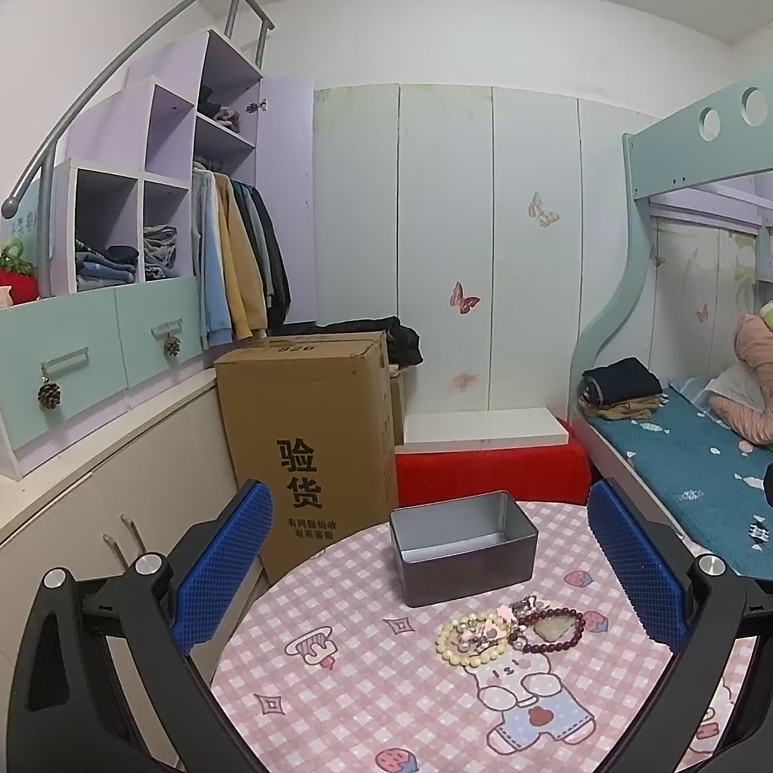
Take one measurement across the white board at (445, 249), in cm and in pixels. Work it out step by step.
Actual span ≈ 39.0 cm
Endpoints: (398, 249), (491, 249)
Span in pixels = 491 - 398 = 93 px
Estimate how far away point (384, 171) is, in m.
1.50
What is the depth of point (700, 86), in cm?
134.4
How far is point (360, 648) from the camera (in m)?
0.30
